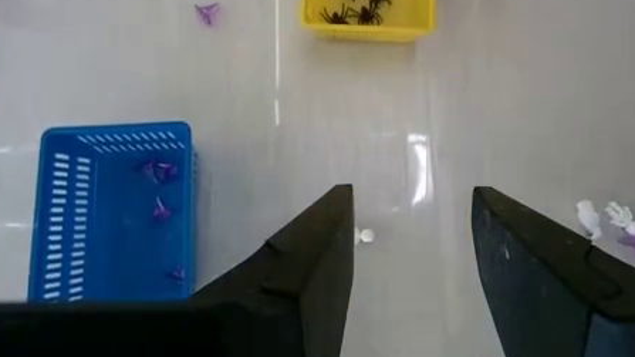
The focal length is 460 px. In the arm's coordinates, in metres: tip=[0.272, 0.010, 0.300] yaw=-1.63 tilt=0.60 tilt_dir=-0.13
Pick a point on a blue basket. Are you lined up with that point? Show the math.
Blue basket: at (111, 242)
Where the gripper would land if lowered vertically: (372, 231)
Offset right in the image ≈ -0.222 m
Offset up in the image ≈ -0.009 m
Image right, in the arm's axes = (cos(yaw), sin(yaw)) = (cos(-1.63), sin(-1.63)) = (-0.059, -0.998)
Image up, in the arm's axes = (-sin(yaw), cos(yaw)) = (0.998, -0.059)
Move = offset right * image right + offset up * image up = -0.222 * (-0.059, -0.998) + (-0.009) * (0.998, -0.059) = (0.004, 0.222) m
Goal = tip + move = (0.272, 0.010) + (0.004, 0.222) = (0.276, 0.232) m
Length of the move = sqrt(0.004^2 + 0.222^2) = 0.222 m
Lined up (within 0.02 m)? 0.222 >= 0.02, so no
